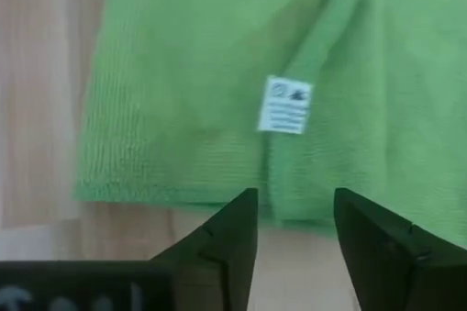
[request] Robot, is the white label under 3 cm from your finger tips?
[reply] No.
